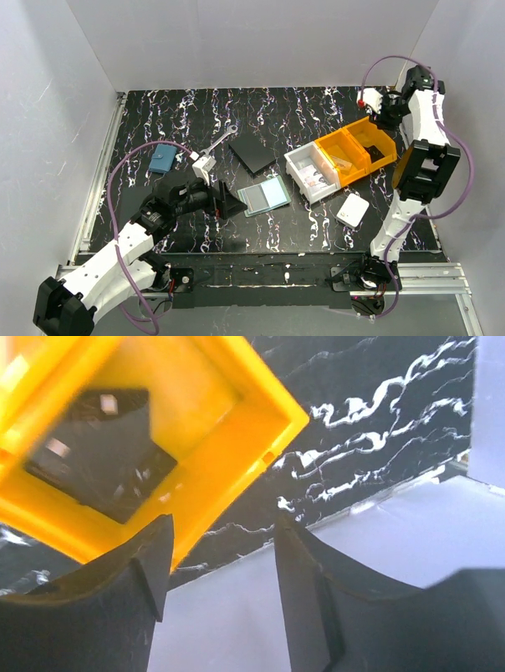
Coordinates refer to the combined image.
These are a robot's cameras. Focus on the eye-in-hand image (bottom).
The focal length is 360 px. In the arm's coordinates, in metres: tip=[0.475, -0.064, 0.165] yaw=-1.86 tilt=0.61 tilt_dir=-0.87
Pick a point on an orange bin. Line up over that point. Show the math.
Orange bin: at (233, 481)
Where the gripper would land: (148, 436)
Error right in the image: about 0.041 m
Error up in the image: about -0.018 m
Image right, in the arm's axes = (cos(yaw), sin(yaw)) = (cos(-1.86), sin(-1.86)) = (-0.285, -0.958)
Image up, in the arm's axes = (-sin(yaw), cos(yaw)) = (0.958, -0.285)
Move = error right * image right + error up * image up = 0.041 * (-0.285, -0.958) + (-0.018) * (0.958, -0.285) = (-0.029, -0.034) m
Target = tip + move = (0.475, -0.064) + (-0.029, -0.034) = (0.446, -0.098) m
Length of the move = sqrt((-0.029)^2 + (-0.034)^2) = 0.045 m
Lined up to begin with (within 0.02 m)? 0.045 >= 0.02, so no
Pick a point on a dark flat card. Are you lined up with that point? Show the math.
Dark flat card: at (94, 456)
Where the gripper would land: (148, 436)
Error right in the image: about -0.040 m
Error up in the image: about -0.011 m
Image right, in the arm's axes = (cos(yaw), sin(yaw)) = (cos(-1.86), sin(-1.86)) = (-0.285, -0.958)
Image up, in the arm's axes = (-sin(yaw), cos(yaw)) = (0.958, -0.285)
Move = error right * image right + error up * image up = -0.040 * (-0.285, -0.958) + (-0.011) * (0.958, -0.285) = (0.001, 0.041) m
Target = tip + move = (0.475, -0.064) + (0.001, 0.041) = (0.476, -0.023) m
Length of the move = sqrt(0.001^2 + 0.041^2) = 0.041 m
Lined up (within 0.02 m)? 0.041 >= 0.02, so no
